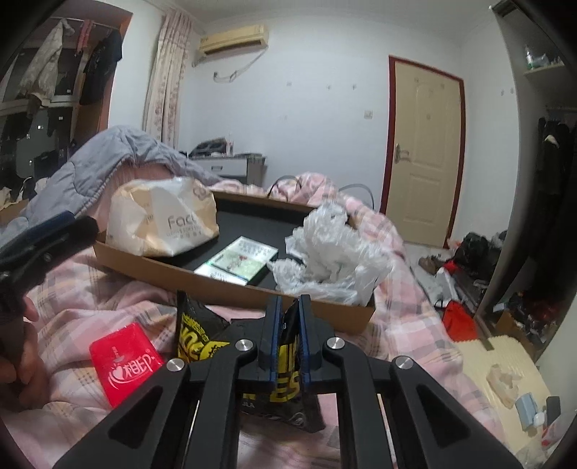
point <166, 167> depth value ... 24.3 in
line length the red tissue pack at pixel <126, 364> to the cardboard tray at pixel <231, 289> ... 4.1 in
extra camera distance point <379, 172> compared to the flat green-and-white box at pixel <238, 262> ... 68.6 in
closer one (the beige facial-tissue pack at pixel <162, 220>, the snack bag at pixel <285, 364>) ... the snack bag
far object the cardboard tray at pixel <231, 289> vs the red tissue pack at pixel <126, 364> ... the cardboard tray
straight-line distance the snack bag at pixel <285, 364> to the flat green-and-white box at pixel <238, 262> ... 5.8 in
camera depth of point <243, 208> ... 14.5 in
